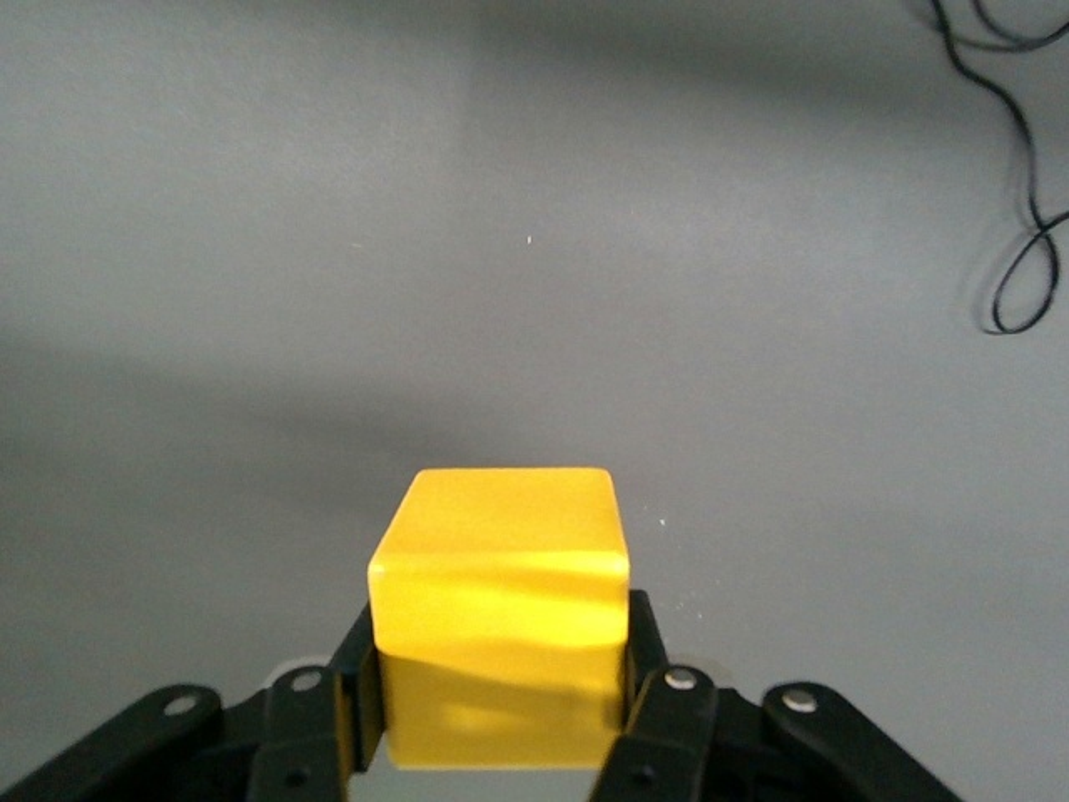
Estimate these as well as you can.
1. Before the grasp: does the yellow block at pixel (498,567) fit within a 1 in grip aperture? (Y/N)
N.
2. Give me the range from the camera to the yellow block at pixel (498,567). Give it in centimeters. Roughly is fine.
13
